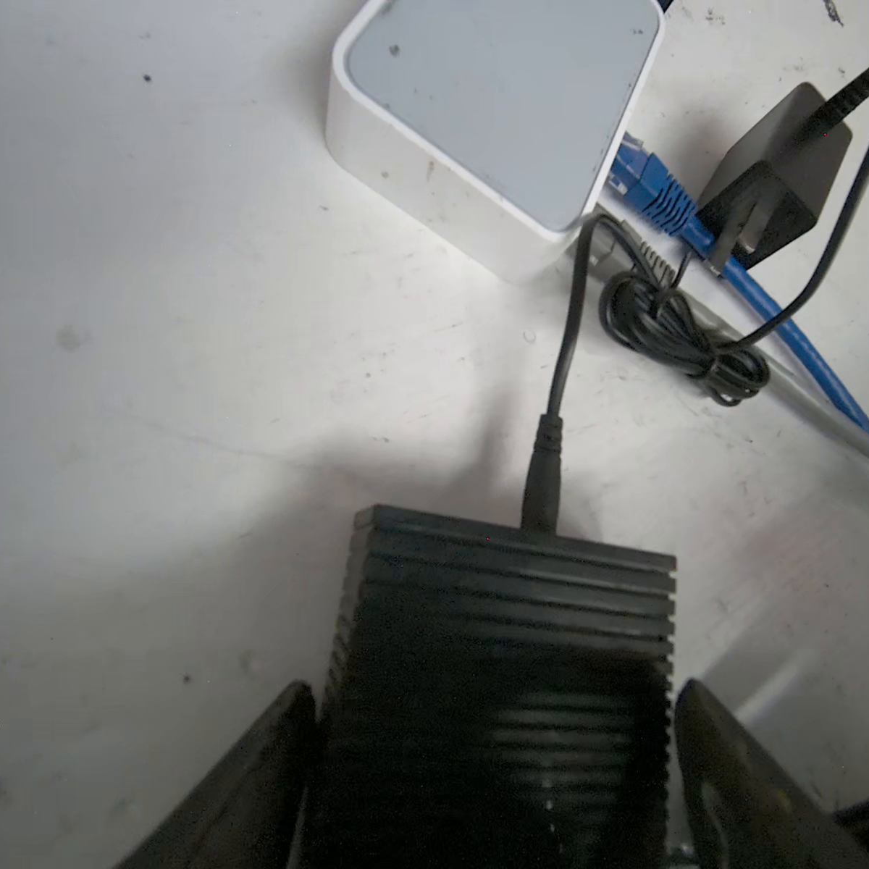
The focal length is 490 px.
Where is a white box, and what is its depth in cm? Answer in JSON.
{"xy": [479, 95], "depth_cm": 11.9}
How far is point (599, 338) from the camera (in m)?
0.145
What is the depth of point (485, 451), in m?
0.122
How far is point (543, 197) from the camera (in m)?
0.120
